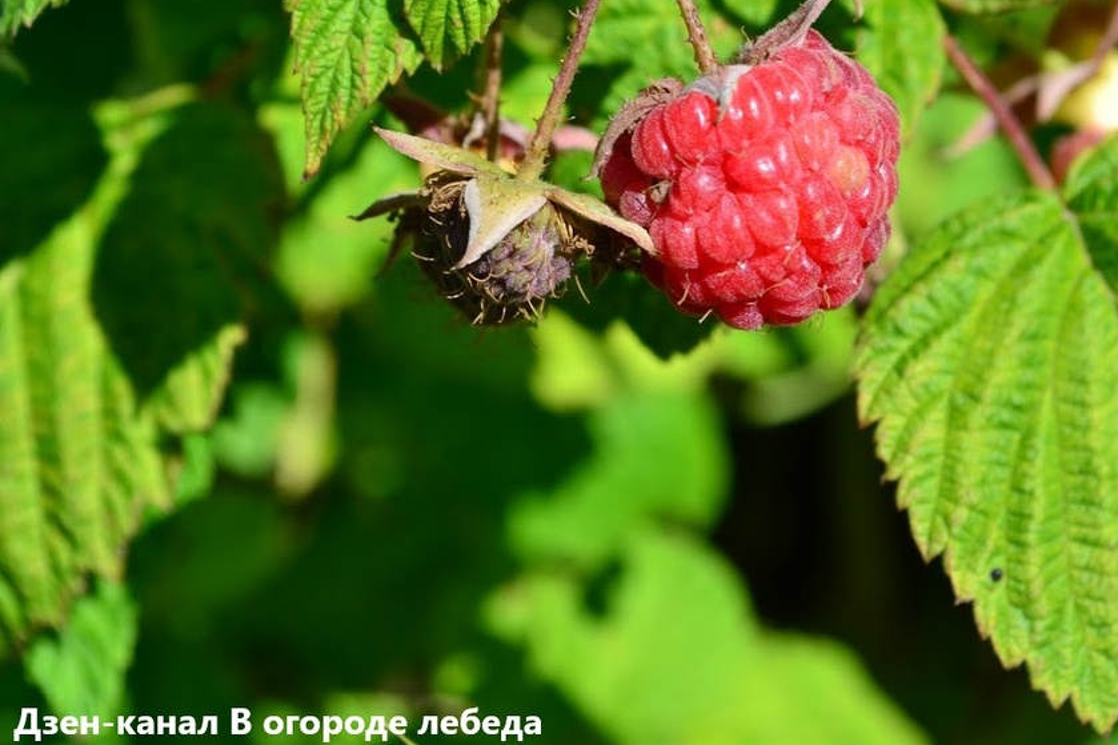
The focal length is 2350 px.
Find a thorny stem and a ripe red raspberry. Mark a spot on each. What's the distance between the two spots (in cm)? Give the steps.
Thorny stem: at (581, 28), depth ≈ 14.9 cm
Ripe red raspberry: at (760, 181), depth ≈ 14.9 cm
Gap across the image ≈ 1.5 cm
Depth gap = 14.9 − 14.9 = 0.0 cm
Straight-line distance = √(gap across the image² + depth gap²) = √(1.5² + 0.0²) = 1.5 cm
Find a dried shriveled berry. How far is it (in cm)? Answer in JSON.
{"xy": [499, 231], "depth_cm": 14.7}
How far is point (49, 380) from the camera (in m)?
0.189
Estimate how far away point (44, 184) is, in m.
0.193
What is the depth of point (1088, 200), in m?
0.187
